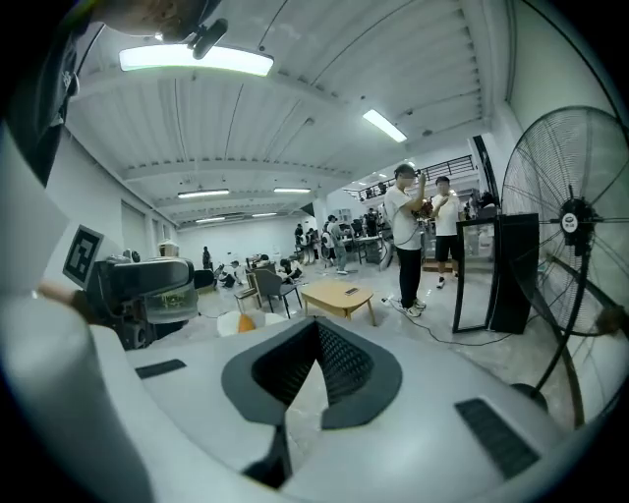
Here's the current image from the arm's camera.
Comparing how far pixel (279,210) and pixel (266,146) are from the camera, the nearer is pixel (266,146).
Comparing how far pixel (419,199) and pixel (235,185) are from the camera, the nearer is pixel (419,199).
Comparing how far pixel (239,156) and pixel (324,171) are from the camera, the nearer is pixel (239,156).
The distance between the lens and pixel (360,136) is 255 cm.
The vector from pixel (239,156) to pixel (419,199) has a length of 317 cm.
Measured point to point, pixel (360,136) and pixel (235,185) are 350 cm apart.
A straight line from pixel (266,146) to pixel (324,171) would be 199 cm long.
